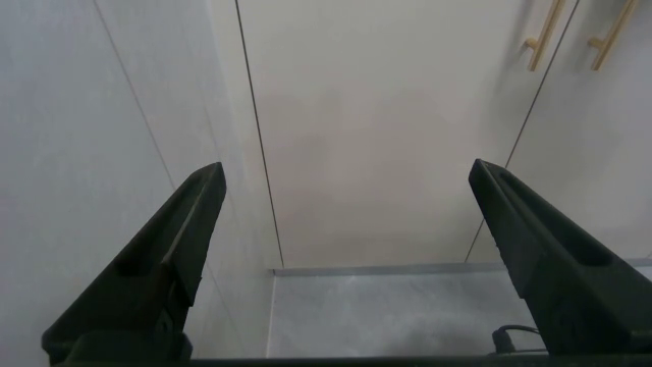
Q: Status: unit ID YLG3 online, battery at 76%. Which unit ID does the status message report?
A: The unit ID is YLG3.
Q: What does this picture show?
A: Two black gripper fingers frame a view of pale cabinet doors with slim gold-toned handles, beside a light wall and above a grey surface.
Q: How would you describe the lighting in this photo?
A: Dim and muted
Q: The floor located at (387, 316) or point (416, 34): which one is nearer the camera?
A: point (416, 34)
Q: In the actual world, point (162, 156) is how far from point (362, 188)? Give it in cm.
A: 36.3 cm
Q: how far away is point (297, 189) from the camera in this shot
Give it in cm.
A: 56.0 cm
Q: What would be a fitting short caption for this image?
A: Gripper facing pale cabinet doors
